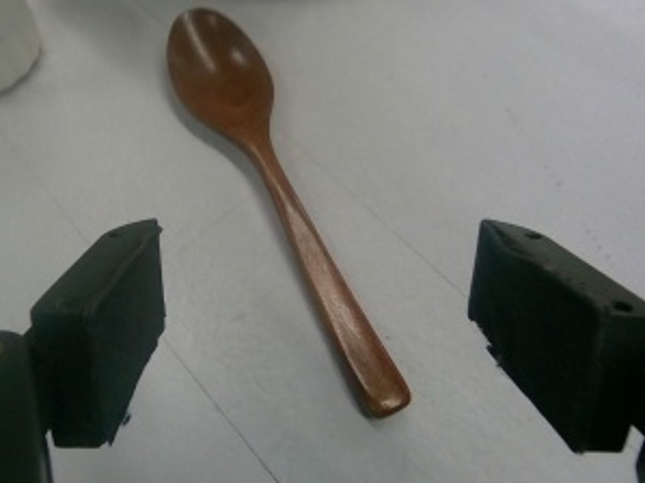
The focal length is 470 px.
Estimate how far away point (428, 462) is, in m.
0.15
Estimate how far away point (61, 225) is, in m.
0.18
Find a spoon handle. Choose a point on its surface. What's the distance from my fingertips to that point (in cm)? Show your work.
Where the fingertips would meet: pixel (312, 251), depth ≈ 11.2 cm
Spoon handle: pixel (378, 380), depth ≈ 15.7 cm
Ahead = object depth − fingertip depth = 15.7 − 11.2 = 4.5 cm
Right of the fingertips ≈ 2.6 cm
Down from the fingertips ≈ 4.6 cm
Total distance = √(ahead² + right² + down²) = √(4.5² + 2.6² + 4.6²) = 6.9 cm
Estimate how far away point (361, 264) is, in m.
0.18
